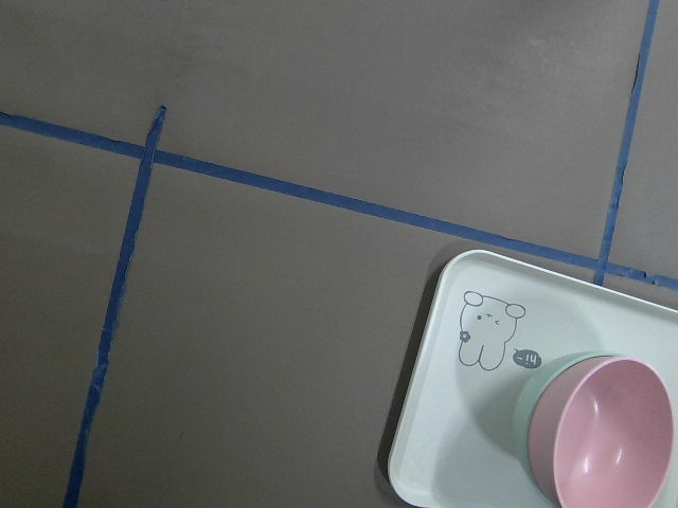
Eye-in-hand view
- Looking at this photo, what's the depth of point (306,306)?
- about 402 millimetres
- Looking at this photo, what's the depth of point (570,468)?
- about 418 millimetres
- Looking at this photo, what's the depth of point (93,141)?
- about 368 millimetres
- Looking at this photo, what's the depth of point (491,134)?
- about 425 millimetres
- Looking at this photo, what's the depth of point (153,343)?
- about 381 millimetres
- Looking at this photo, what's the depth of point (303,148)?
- about 397 millimetres
